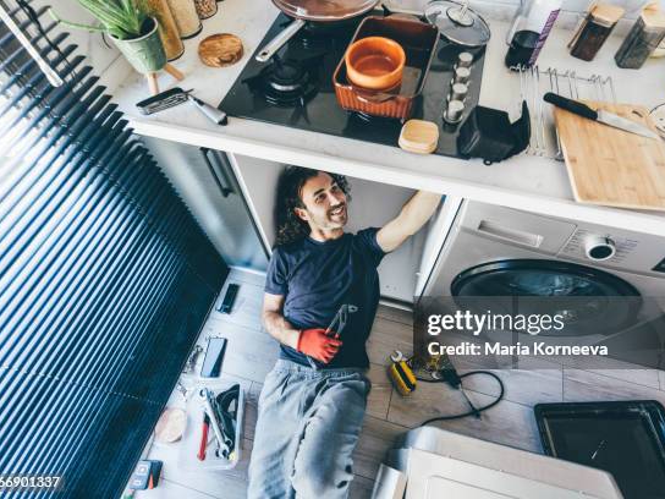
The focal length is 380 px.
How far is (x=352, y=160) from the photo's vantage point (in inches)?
35.6

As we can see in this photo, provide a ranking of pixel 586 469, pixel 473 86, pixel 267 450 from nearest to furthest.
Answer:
1. pixel 586 469
2. pixel 473 86
3. pixel 267 450

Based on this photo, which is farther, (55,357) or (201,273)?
(201,273)

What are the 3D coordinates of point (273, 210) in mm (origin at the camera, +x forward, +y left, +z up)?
(1404, 216, 142)

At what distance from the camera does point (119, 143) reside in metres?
1.15

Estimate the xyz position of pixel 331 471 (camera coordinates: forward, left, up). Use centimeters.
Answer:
(110, 0, -64)

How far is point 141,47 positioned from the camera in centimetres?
94

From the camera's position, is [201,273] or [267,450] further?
[201,273]

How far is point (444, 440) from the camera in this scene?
2.90 feet

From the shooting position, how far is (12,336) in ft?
3.38

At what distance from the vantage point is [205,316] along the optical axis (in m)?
1.84

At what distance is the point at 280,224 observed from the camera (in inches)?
57.4

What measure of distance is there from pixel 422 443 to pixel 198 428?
1024mm

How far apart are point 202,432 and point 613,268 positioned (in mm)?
1539

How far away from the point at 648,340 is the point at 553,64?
110 cm

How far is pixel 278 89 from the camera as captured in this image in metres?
1.00

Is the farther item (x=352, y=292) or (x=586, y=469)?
(x=352, y=292)

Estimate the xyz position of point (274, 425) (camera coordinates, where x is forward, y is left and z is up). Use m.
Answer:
(1.25, 0.19, -0.57)

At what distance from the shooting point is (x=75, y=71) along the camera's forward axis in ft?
3.50

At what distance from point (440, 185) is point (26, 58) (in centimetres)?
101

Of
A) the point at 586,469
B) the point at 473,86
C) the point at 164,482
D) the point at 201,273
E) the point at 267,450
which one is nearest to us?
the point at 586,469

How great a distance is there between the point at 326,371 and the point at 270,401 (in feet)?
0.70

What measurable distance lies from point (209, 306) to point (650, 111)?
1.79 meters
